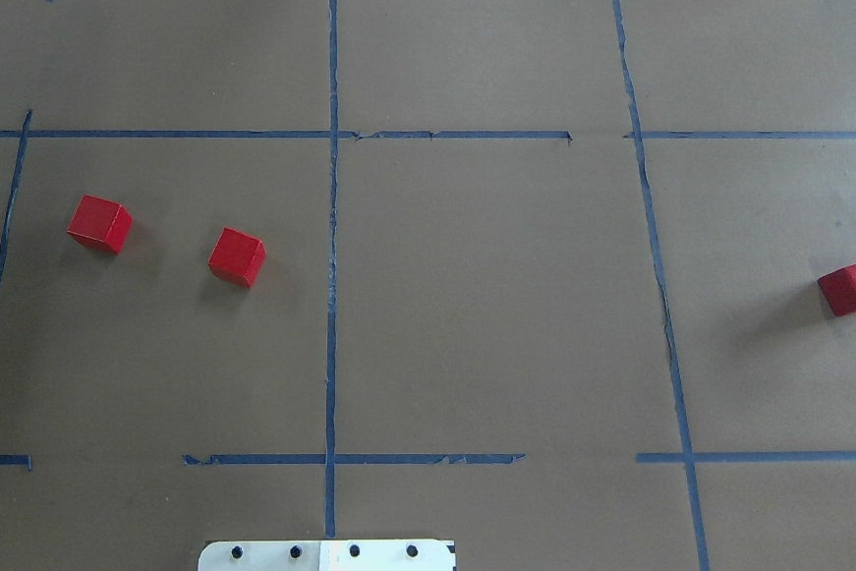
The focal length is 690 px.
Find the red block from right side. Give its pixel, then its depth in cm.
(855, 289), 78.3 cm
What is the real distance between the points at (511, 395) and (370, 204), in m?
0.28
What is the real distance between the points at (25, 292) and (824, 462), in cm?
93.4
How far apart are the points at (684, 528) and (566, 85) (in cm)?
55.0
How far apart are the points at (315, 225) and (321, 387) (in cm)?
19.7
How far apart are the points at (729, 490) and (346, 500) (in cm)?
41.9
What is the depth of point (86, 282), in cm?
82.7
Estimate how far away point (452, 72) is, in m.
0.93
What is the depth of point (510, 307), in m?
0.82
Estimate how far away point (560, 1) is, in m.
0.98
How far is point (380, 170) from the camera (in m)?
0.88
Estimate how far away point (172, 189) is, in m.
0.87
